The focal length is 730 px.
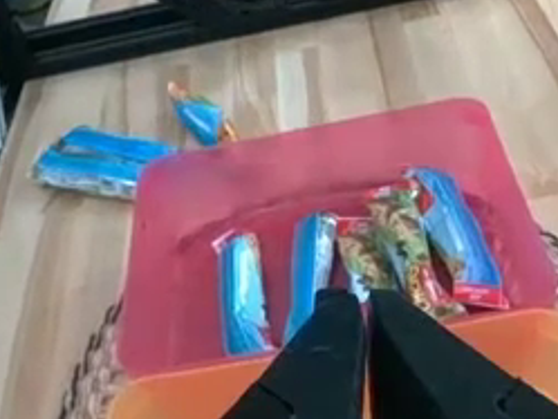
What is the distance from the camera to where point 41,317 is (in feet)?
1.82

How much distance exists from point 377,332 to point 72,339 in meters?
0.48

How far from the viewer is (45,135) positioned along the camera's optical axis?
2.353 ft

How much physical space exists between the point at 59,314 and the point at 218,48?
0.34 meters

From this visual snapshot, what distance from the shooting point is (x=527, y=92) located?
613 millimetres

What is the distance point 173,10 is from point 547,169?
44.0 centimetres

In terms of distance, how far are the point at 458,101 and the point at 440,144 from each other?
0.04 meters

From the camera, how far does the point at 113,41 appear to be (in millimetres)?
785

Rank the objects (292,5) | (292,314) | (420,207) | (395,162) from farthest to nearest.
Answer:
(292,5)
(395,162)
(420,207)
(292,314)

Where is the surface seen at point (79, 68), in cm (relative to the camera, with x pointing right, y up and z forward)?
(-21.2, 15.1, 78.7)

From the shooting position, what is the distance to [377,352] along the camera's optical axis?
91mm

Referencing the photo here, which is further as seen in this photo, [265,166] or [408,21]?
[408,21]

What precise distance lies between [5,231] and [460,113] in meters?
0.39

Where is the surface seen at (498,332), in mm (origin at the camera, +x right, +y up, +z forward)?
(119, -67, 391)

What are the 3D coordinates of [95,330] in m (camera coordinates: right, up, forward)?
(-0.133, -0.087, 0.535)

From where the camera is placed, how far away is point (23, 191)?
0.66m

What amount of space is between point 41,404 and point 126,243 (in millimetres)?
144

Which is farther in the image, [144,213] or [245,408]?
[144,213]

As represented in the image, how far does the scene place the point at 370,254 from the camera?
495 mm

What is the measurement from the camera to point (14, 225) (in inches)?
24.96

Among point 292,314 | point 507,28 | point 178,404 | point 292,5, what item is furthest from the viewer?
point 292,5

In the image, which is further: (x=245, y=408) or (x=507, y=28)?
(x=507, y=28)

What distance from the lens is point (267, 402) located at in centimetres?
7.0
